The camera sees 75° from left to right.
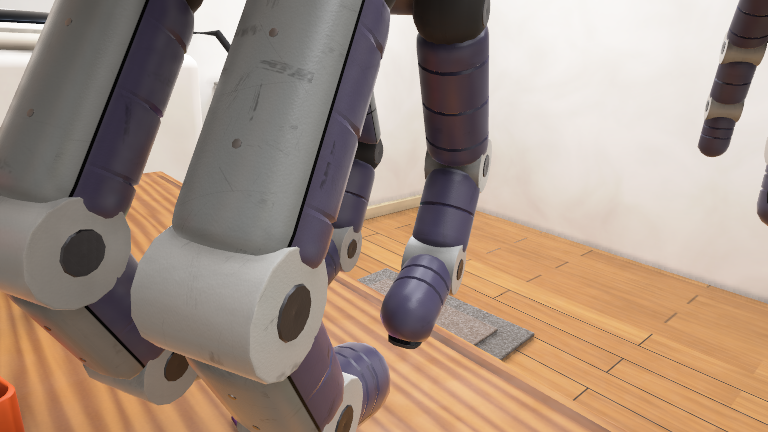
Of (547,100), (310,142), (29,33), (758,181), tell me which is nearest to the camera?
(310,142)

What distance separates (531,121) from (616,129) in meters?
0.499

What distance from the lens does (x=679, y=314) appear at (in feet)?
6.958

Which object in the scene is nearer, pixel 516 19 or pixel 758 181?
pixel 758 181

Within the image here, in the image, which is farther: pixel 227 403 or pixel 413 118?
pixel 413 118

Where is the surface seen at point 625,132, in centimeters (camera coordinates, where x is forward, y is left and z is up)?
(256.8, -123.0, 42.5)

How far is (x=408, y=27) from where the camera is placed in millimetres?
2951

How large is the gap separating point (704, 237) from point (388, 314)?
2650mm

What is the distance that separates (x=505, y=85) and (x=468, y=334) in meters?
1.760

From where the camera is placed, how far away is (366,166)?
0.268m

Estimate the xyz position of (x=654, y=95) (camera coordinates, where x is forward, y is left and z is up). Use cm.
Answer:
(243.5, -130.7, 58.2)

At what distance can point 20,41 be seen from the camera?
1.074 m

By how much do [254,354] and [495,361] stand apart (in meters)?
0.355

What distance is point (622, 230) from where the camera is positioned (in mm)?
2674

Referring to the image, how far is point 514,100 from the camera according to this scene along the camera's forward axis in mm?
3012

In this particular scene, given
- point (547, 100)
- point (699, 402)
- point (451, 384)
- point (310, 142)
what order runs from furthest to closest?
point (547, 100), point (699, 402), point (451, 384), point (310, 142)

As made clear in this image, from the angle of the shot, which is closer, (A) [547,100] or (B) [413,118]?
(A) [547,100]

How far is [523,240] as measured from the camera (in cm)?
287.9

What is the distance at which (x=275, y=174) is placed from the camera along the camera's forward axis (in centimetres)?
9.3

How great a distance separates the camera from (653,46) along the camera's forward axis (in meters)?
2.399

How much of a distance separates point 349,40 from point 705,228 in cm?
274.0

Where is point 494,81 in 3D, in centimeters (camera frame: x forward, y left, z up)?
(309.1, -67.8, 82.5)

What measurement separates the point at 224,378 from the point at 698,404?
6.135 feet
